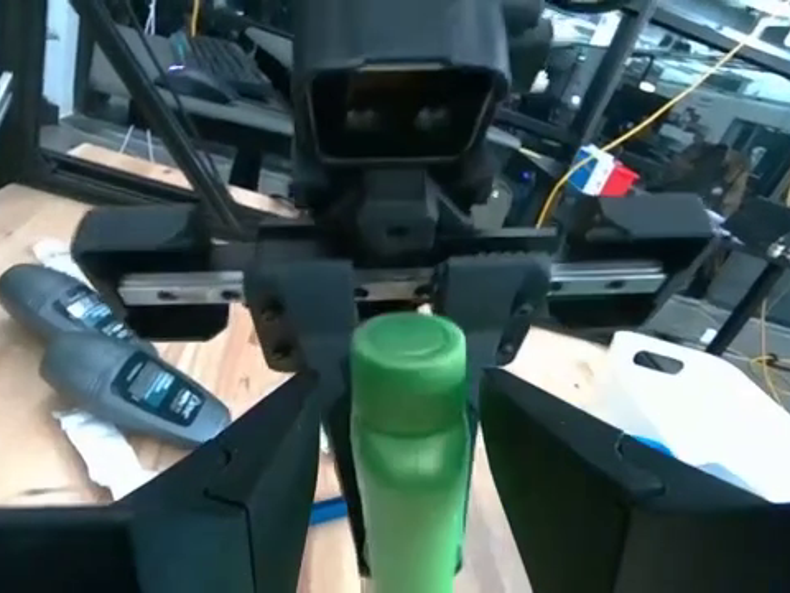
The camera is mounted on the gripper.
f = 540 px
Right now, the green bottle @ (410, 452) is 1.4cm from the gripper tips.
